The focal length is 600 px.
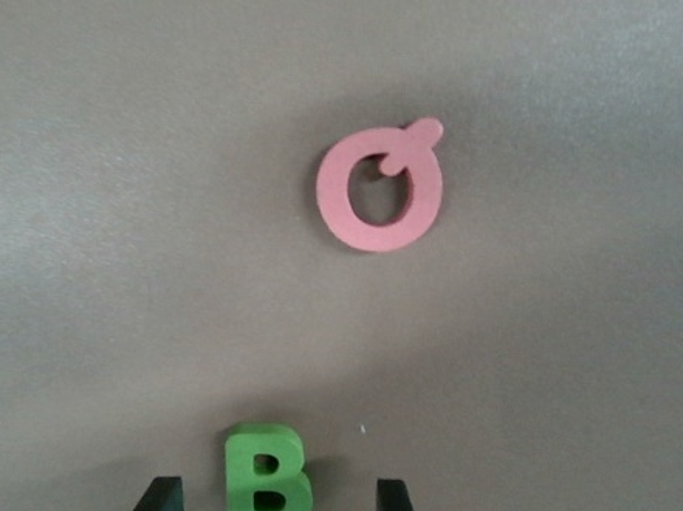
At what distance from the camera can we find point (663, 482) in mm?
181

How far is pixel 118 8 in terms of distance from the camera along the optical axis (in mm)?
159

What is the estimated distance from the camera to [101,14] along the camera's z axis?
0.159 m

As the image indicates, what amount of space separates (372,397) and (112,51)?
119 millimetres

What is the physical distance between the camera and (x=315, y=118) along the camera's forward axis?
0.539ft

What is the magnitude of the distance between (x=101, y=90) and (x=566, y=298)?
14.0 centimetres

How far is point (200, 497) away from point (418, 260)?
9.7 centimetres

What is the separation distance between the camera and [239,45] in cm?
16.1

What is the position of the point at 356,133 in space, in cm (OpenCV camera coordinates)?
(0.4, -3.1, 15.7)

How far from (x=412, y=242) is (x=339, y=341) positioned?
0.035 metres

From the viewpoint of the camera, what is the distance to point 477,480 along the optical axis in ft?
0.586

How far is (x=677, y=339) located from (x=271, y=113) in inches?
5.21

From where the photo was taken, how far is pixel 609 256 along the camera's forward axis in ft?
0.564

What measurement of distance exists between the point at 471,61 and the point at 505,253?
0.172 feet

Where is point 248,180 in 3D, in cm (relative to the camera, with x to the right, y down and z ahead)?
(-2.6, -2.0, 16.5)

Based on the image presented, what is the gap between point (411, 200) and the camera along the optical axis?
161 mm

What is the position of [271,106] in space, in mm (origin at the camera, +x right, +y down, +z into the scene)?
(-19, -40, 163)

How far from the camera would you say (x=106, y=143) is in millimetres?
162
